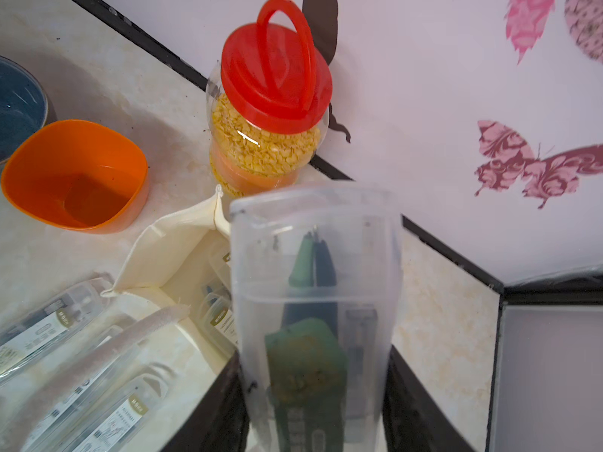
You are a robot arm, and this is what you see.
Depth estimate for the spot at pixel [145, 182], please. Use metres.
Its depth is about 0.304 m.

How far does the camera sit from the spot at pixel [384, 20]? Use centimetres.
It's roughly 28.3 cm from the lens.

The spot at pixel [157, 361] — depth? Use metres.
0.320 m.

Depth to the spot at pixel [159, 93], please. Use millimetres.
402 mm.

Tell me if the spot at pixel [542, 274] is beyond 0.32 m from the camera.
yes

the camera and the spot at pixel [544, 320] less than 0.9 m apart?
yes

